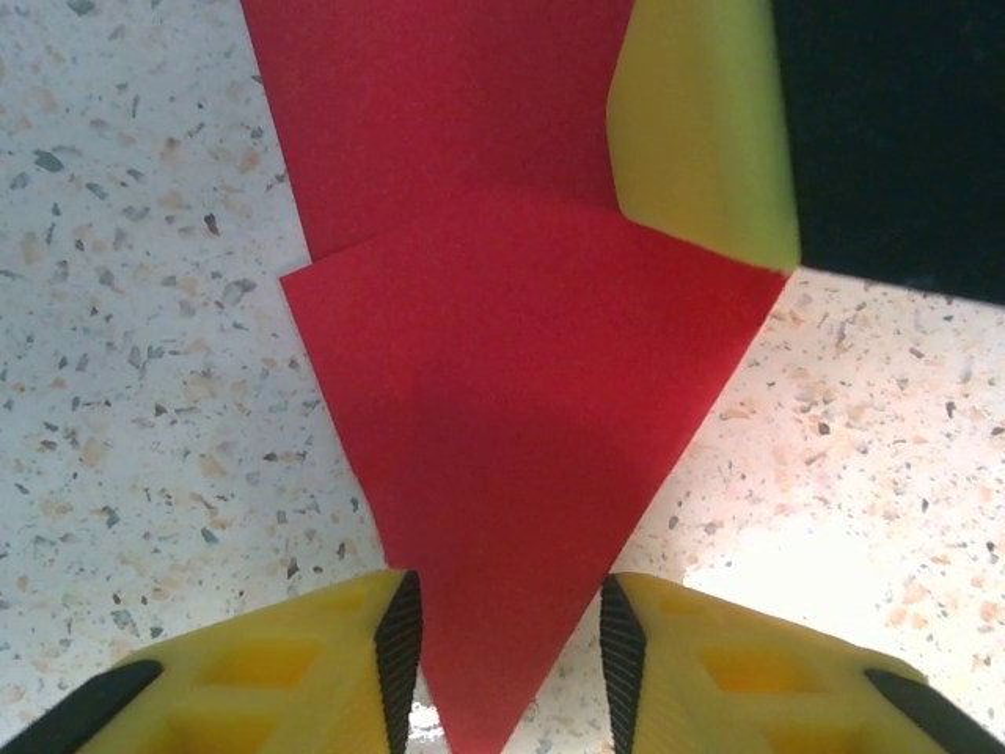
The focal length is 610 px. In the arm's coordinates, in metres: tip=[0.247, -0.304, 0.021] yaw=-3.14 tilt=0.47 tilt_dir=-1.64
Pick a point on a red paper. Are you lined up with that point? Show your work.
Red paper: pixel (518, 409)
Spot straight below the gripper: (508, 577)
Error right in the picture ≈ 0.002 m
Error up in the picture ≈ 0.029 m
Picture right, in the arm's axes = (cos(yaw), sin(yaw)) = (cos(-3.14), sin(-3.14)) = (-1.000, -0.002)
Picture up, in the arm's axes = (-sin(yaw), cos(yaw)) = (0.002, -1.000)
Move = error right * picture right + error up * picture up = 0.002 * (-1.000, -0.002) + 0.029 * (0.002, -1.000) = (-0.002, -0.029) m
Goal = tip + move = (0.247, -0.304) + (-0.002, -0.029) = (0.245, -0.333) m
Distance to move = sqrt((-0.002)^2 + (-0.029)^2) = 0.029 m
Lined up (within 0.02 m)? 0.029 >= 0.02, so no
